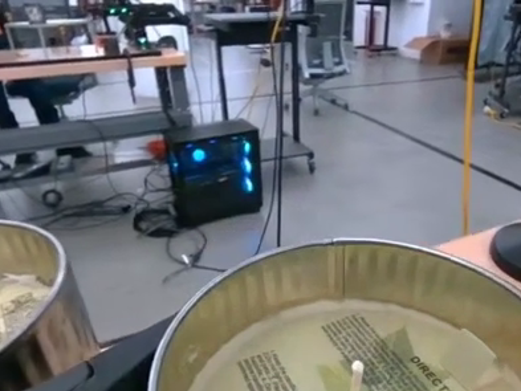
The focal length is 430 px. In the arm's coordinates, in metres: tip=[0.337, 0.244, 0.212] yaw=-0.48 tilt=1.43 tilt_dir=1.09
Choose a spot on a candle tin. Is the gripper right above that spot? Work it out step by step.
Candle tin: at (375, 365)
Spot straight below the gripper: (343, 332)
Gap right in the picture: about 0.007 m
Gap up in the picture: about -0.010 m
Picture right, in the arm's axes = (cos(yaw), sin(yaw)) = (cos(-0.48), sin(-0.48)) = (0.887, -0.462)
Picture up, in the arm's axes = (-sin(yaw), cos(yaw)) = (0.462, 0.887)
Move = gap right * picture right + gap up * picture up = 0.007 * (0.887, -0.462) + (-0.010) * (0.462, 0.887) = (0.002, -0.012) m
Target = tip + move = (0.337, 0.244) + (0.002, -0.012) = (0.339, 0.232) m
Distance to move = sqrt(0.002^2 + (-0.012)^2) = 0.012 m
Lined up (within 0.02 m)? 0.012 < 0.02, so yes
